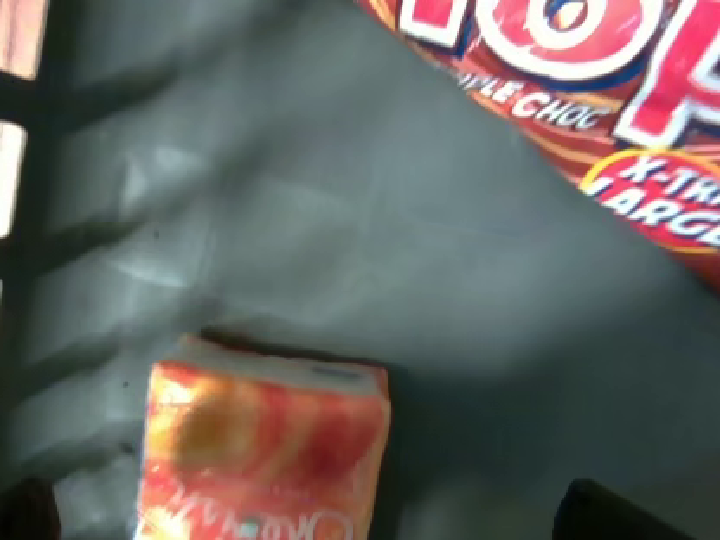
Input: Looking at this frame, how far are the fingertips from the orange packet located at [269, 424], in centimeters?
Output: 2.4
